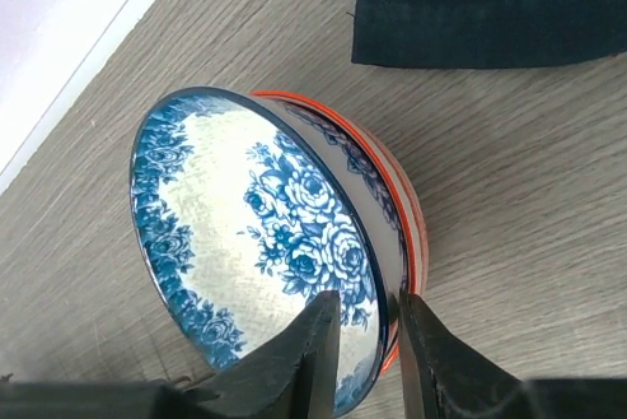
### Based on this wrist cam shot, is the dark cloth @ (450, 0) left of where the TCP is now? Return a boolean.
False

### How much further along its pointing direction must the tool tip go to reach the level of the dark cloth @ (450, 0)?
3.9 inches.

